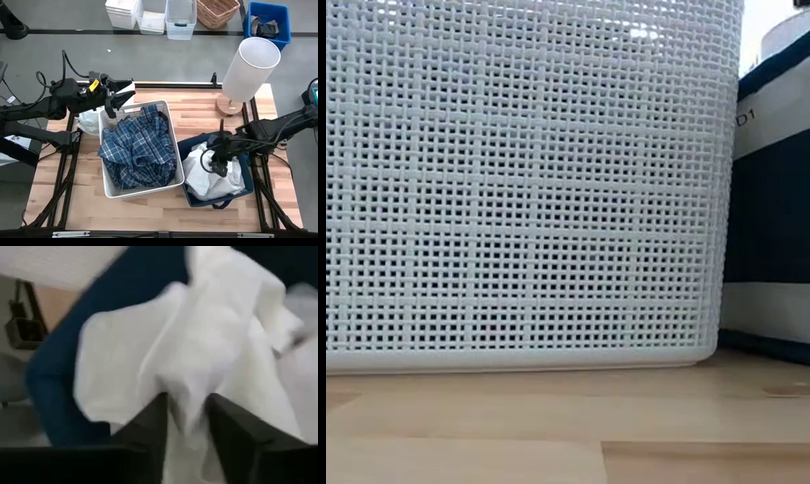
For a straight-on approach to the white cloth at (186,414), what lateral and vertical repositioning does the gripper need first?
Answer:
2 millimeters to the left, 3 millimeters down
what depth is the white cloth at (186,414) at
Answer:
104 millimeters
